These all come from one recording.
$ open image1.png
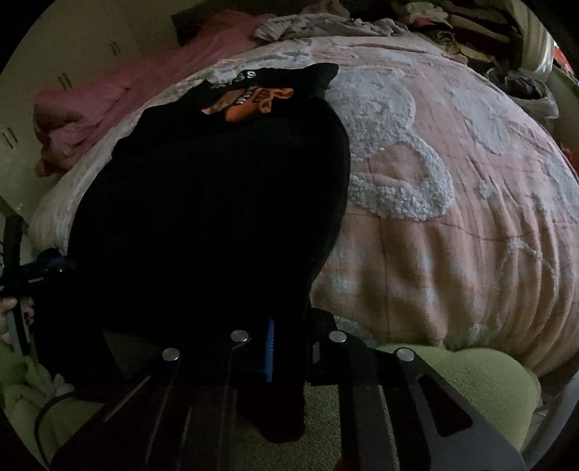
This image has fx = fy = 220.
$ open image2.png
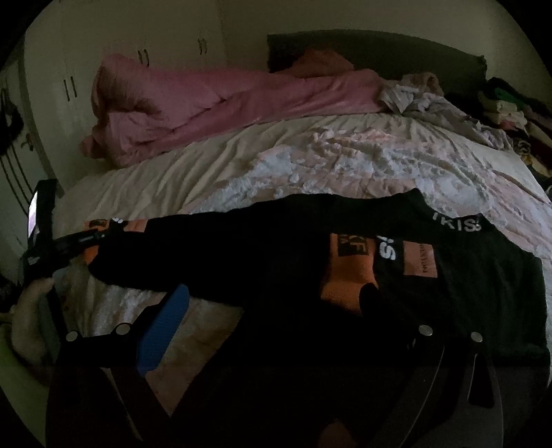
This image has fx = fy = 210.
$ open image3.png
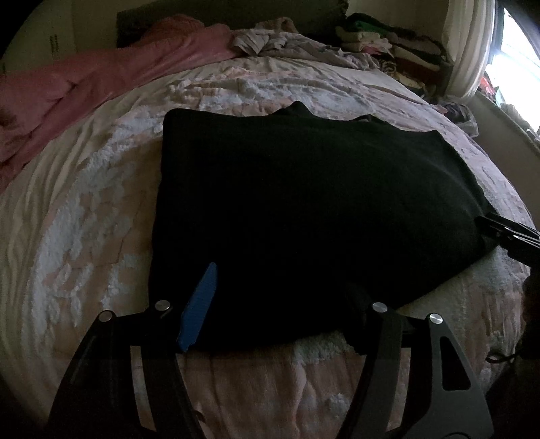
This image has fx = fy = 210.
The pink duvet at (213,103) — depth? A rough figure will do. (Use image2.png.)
660 mm

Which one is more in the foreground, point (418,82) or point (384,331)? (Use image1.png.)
point (384,331)

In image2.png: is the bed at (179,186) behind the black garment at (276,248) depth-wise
yes

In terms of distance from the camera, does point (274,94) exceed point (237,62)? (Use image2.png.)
no

